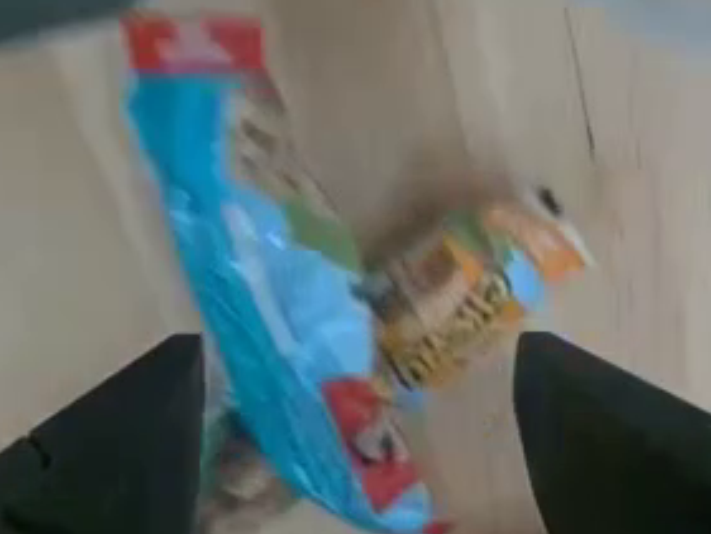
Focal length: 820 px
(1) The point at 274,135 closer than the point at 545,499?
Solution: no
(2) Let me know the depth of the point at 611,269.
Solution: 21.7 centimeters
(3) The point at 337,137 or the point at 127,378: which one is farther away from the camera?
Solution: the point at 337,137
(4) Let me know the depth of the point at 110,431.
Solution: 7.6 centimeters
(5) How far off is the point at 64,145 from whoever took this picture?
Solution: 16.4 centimeters
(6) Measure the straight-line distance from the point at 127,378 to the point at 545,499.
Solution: 5.1 centimeters
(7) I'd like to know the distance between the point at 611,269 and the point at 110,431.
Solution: 16.7 centimeters
